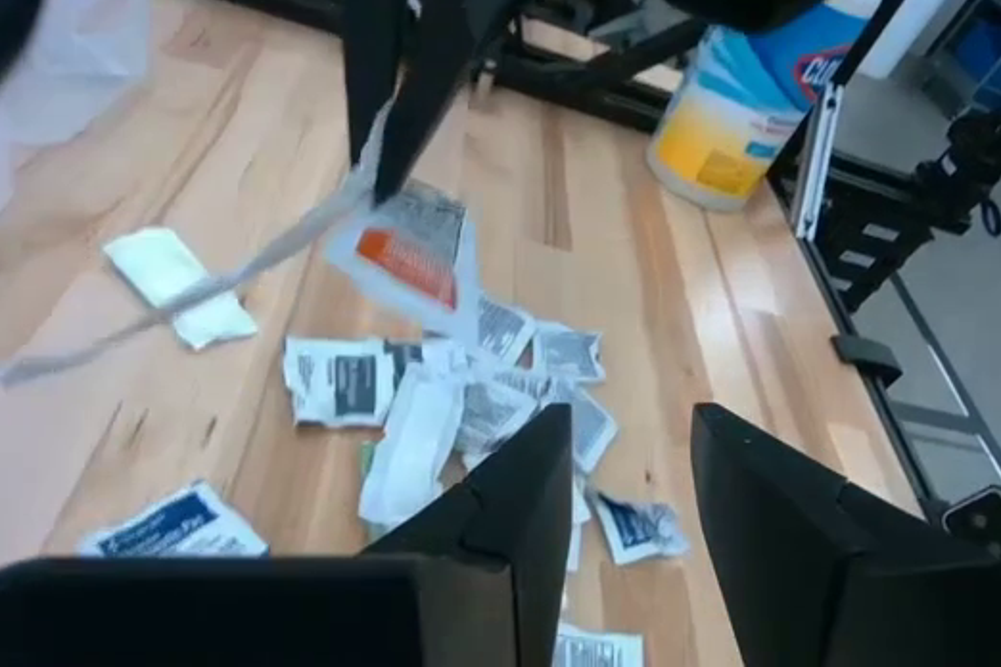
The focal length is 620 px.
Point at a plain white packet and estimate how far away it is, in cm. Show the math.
Pixel: (403, 487)
Endpoints: (381, 444), (442, 465)
Size in pixels = √((442 - 381)² + (465 - 444)²) = 65 px
Physical size ≈ 3.1 cm
Depth = focal length · physical size / size in pixels = 620 · 3.1 / 65 = 29.6 cm
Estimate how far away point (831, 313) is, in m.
0.524
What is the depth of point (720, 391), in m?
0.409
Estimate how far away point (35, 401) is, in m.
0.254
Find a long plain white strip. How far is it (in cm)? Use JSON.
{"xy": [23, 368], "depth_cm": 26.1}
